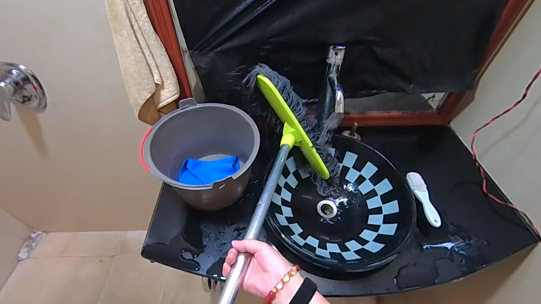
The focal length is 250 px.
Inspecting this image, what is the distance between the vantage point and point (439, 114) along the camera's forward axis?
2.800ft

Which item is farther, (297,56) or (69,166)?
(69,166)

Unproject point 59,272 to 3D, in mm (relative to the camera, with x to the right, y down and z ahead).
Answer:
(-1274, 725, 1482)

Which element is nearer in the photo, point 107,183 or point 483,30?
point 483,30

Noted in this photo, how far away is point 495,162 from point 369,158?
358 millimetres

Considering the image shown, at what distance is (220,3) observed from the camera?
1.954ft

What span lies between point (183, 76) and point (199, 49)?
0.10 metres

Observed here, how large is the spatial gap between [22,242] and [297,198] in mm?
1697

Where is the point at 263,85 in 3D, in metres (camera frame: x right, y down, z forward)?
(-0.018, -0.167, 0.622)

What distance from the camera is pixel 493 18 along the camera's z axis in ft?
2.03

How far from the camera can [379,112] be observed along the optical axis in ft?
2.82

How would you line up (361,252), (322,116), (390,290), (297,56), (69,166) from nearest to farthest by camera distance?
1. (390,290)
2. (361,252)
3. (297,56)
4. (322,116)
5. (69,166)

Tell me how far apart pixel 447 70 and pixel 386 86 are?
0.17 meters

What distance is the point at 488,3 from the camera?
59.5 cm

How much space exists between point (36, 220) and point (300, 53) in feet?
6.06

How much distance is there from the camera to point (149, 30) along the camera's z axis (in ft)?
2.00

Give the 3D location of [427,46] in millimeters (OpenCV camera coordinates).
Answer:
(431, -291, 675)

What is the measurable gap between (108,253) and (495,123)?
181.4cm

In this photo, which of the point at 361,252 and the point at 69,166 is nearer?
the point at 361,252

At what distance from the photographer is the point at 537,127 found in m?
0.62

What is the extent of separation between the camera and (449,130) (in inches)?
33.62

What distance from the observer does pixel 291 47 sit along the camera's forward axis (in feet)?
2.21

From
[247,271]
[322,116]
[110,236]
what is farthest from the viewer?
[110,236]
